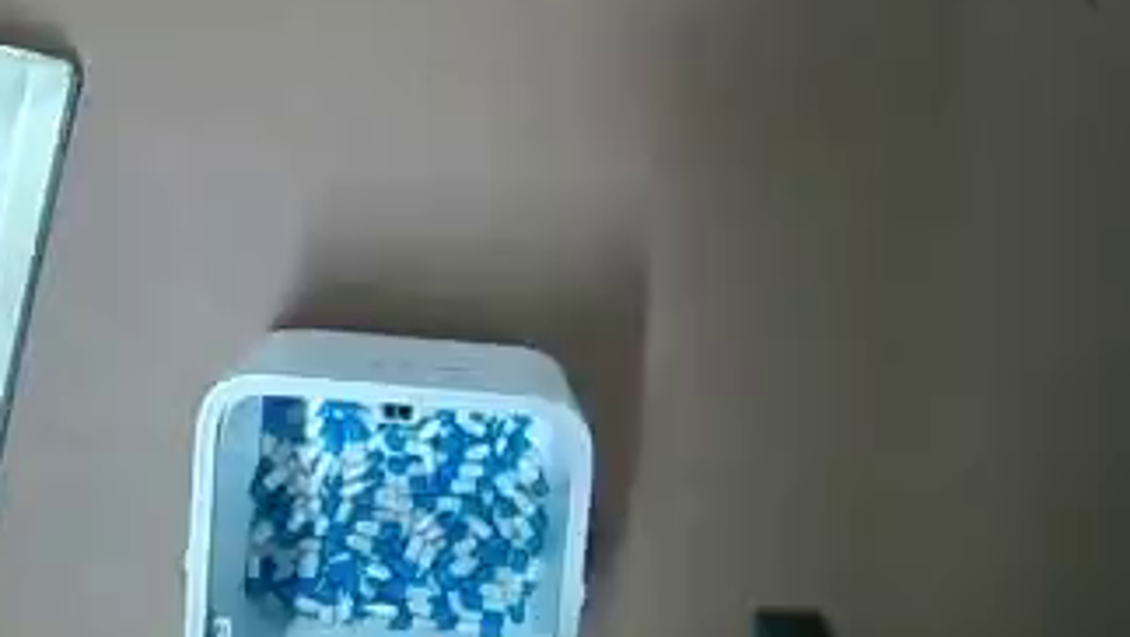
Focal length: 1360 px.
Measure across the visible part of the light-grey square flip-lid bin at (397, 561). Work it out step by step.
Actual size ≈ 14.8 cm
Opposite edges: (188, 592), (578, 629)
Apparent size = √((578 - 188)² + (629 - 592)²) = 392 px
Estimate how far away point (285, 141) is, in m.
0.619
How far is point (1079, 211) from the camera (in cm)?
61.2
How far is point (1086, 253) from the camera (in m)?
0.614
